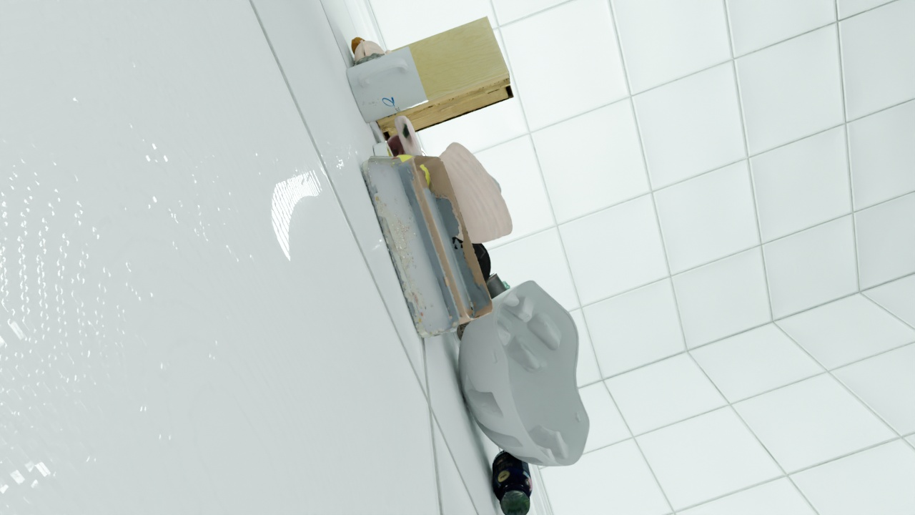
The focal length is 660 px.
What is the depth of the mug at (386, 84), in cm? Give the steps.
Endpoints: (354, 96), (418, 72)
Actual size ≈ 10.0 cm
Size in the image = √((418 - 354)² + (96 - 72)²) = 68 px
Distance from the camera = focal length · actual size / size in the image = 660 · 10.0 / 68 = 97.1 cm
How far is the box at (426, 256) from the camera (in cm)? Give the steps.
Endpoints: (398, 156), (458, 328)
Actual size ≈ 21.8 cm
Size in the image = √((458 - 398)² + (328 - 156)²) = 182 px
Distance from the camera = focal length · actual size / size in the image = 660 · 21.8 / 182 = 79.1 cm
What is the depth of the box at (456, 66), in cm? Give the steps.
Endpoints: (399, 113), (509, 73)
Actual size ≈ 21.5 cm
Size in the image = √((509 - 399)² + (113 - 73)²) = 117 px
Distance from the camera = focal length · actual size / size in the image = 660 · 21.5 / 117 = 121.3 cm
